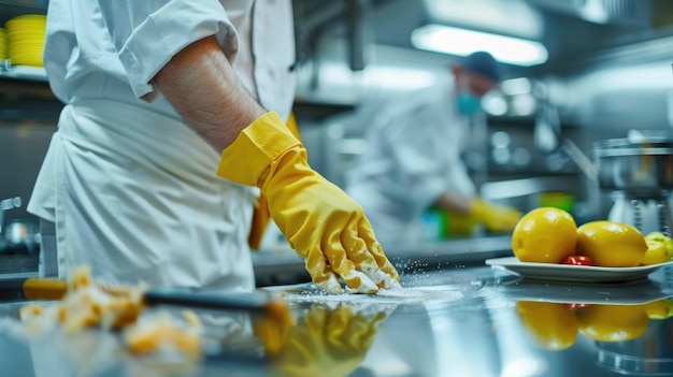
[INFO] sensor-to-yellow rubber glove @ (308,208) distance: 112.6 centimeters
